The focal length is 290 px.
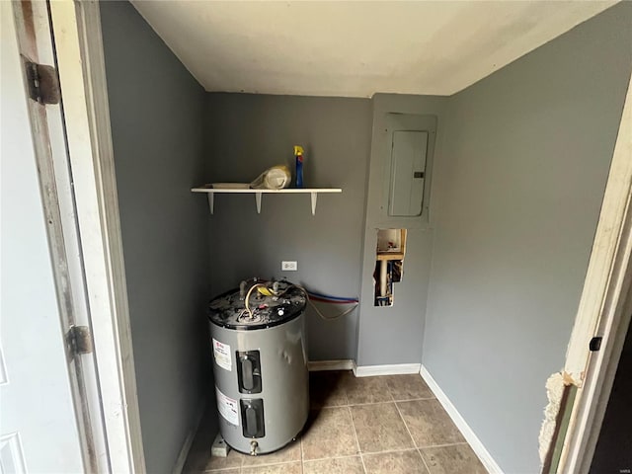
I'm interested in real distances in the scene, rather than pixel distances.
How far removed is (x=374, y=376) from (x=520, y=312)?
1.38 metres

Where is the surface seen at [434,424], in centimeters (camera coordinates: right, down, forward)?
(81, 127, 196)

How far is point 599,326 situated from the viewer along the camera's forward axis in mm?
1017

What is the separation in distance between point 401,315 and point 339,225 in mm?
902

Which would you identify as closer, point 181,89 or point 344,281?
point 181,89

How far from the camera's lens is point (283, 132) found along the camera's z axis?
7.01 ft

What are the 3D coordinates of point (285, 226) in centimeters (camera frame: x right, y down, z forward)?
(-23, -8, 225)

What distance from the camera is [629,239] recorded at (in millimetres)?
934

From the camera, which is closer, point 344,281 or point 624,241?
point 624,241

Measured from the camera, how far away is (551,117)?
4.13 feet

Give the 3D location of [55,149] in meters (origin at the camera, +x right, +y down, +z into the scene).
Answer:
(-0.77, -0.26, 0.86)

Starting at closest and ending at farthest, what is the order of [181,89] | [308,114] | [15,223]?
[15,223]
[181,89]
[308,114]

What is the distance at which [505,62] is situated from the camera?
58.8 inches

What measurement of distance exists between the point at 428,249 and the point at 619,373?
122 cm

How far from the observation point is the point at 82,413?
3.28ft

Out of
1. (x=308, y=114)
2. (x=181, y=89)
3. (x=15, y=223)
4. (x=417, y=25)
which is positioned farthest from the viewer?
(x=308, y=114)

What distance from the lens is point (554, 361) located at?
1.25 meters

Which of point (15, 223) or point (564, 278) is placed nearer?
point (15, 223)

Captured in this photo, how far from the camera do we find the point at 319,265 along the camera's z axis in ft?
7.64

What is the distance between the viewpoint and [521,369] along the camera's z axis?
1.43 metres

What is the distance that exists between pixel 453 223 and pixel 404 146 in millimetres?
659

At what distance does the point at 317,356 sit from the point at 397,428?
0.80 metres

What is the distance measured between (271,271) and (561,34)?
2071 mm
